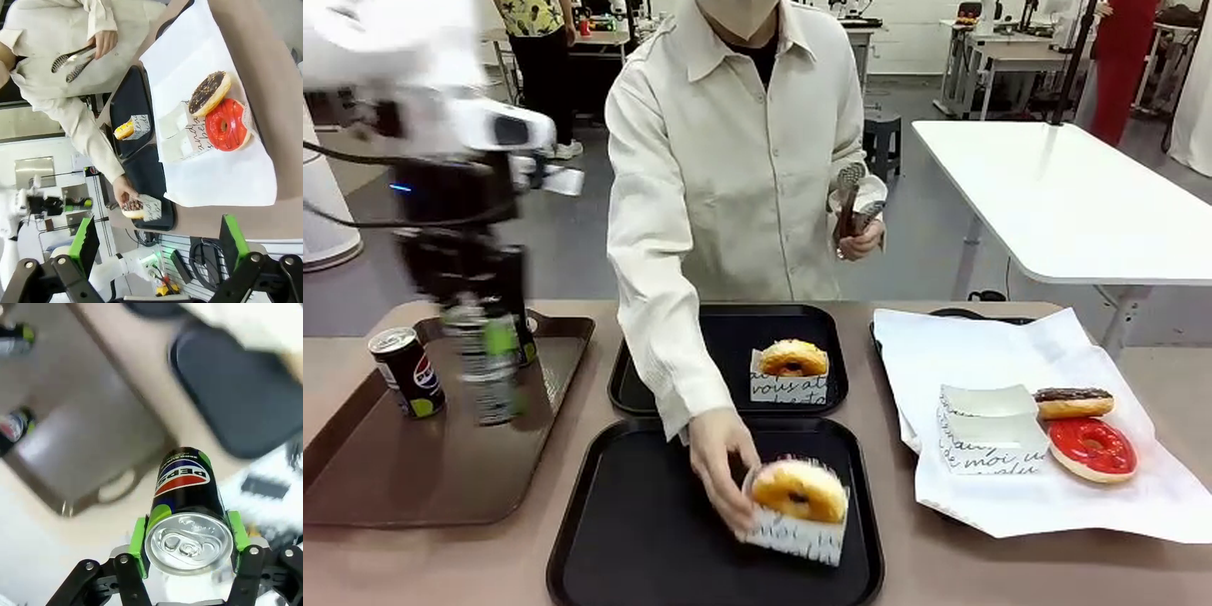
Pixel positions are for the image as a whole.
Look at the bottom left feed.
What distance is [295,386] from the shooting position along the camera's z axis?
0.319m

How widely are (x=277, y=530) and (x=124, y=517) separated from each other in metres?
0.565

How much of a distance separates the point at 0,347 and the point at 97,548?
1.529 ft

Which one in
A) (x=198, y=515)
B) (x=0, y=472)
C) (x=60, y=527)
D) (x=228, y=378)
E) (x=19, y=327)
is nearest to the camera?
(x=198, y=515)

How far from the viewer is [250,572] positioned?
0.284 ft

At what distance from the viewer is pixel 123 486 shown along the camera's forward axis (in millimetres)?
407

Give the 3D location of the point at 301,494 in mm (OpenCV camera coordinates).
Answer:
(481, 130, 621)

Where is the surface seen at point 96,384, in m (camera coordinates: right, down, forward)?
(-0.083, -0.104, 0.326)

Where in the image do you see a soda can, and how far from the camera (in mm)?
(186, 506), 132 mm

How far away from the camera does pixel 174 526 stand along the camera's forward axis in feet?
0.418

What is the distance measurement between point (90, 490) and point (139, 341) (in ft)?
0.895

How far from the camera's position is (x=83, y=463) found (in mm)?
390

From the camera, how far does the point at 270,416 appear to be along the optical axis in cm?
34.6

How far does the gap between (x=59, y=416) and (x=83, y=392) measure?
0.190ft

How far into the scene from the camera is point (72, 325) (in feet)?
0.929

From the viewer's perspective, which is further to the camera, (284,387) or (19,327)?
(284,387)

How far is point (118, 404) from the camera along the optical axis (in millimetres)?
340

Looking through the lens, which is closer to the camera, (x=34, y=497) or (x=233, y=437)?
(x=233, y=437)
